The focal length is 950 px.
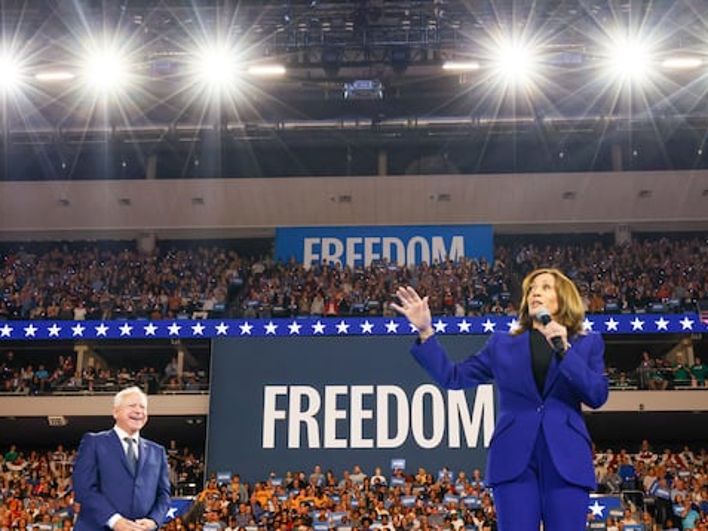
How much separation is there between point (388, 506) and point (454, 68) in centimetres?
927

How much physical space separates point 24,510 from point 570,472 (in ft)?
57.4

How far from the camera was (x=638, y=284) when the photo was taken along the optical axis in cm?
2396

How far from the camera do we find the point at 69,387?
22.9m

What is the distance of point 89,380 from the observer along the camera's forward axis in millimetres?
23021

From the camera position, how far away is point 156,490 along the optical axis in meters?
5.05

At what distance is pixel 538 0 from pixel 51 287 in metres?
14.9

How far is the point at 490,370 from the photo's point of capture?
12.7 ft

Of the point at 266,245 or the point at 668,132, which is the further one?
the point at 266,245

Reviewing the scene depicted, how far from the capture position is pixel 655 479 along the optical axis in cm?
1878

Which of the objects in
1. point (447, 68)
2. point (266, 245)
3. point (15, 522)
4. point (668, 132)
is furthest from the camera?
point (266, 245)

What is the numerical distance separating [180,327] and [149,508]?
17.7m

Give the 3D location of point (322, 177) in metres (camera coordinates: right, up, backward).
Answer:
(-0.87, 2.48, -26.84)

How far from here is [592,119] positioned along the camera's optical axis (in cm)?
2407

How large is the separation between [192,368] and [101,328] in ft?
10.3

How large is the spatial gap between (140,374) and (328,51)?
9029mm

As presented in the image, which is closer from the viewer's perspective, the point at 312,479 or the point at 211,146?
the point at 312,479

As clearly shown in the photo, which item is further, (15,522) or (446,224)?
(446,224)

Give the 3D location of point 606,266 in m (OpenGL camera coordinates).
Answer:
(6.79, -0.02, -25.53)

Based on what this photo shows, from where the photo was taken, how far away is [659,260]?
83.7 feet

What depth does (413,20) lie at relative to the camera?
65.1 ft

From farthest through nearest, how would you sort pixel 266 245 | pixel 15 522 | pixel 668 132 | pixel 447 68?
1. pixel 266 245
2. pixel 668 132
3. pixel 447 68
4. pixel 15 522

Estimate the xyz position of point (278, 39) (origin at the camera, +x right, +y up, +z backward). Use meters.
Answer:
(-1.63, 4.88, -20.61)
